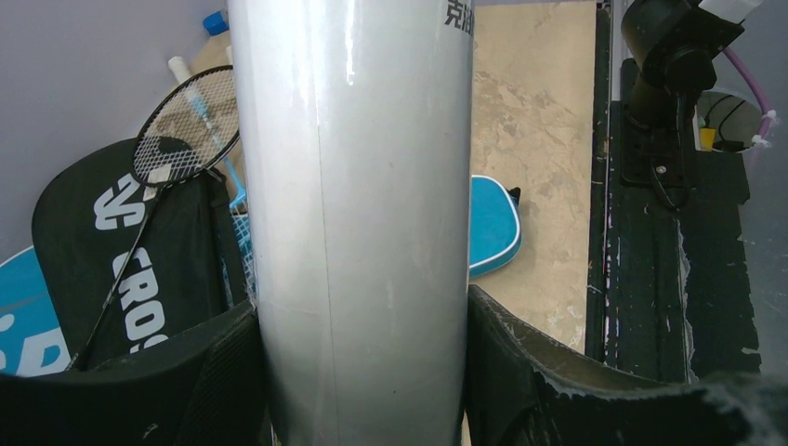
the white tube located at (x=354, y=65) camera distance - 0.080 m
